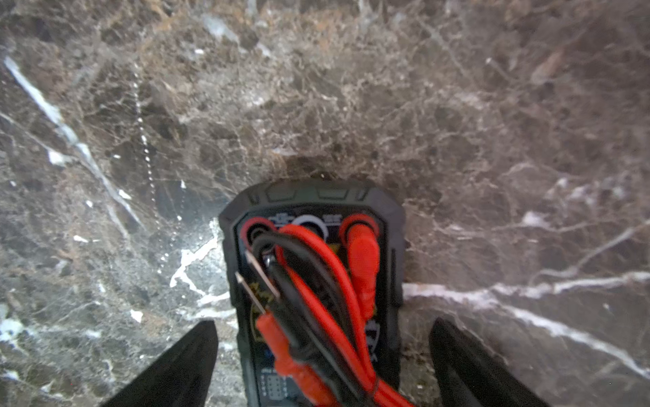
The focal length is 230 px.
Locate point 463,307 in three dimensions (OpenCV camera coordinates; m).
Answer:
(0.069, 0.047, 0.111)

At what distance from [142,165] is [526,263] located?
7.19 inches

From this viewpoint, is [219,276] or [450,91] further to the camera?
[219,276]

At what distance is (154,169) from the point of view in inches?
4.22

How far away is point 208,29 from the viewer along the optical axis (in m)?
0.092

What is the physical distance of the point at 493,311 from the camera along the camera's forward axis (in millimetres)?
110

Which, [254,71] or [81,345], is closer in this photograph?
[254,71]

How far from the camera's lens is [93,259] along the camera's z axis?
121mm

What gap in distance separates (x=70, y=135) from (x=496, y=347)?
0.746 ft

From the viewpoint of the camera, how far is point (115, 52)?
0.097 m

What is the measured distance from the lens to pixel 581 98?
3.45 inches

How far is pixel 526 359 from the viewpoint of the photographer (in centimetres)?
11.4

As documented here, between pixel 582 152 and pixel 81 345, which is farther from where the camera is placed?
pixel 81 345

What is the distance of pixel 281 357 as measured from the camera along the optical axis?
0.066 m

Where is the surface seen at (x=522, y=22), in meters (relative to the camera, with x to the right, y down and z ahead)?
(0.074, -0.062, 0.084)

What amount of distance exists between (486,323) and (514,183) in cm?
6.4

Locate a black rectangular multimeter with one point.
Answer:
(313, 268)
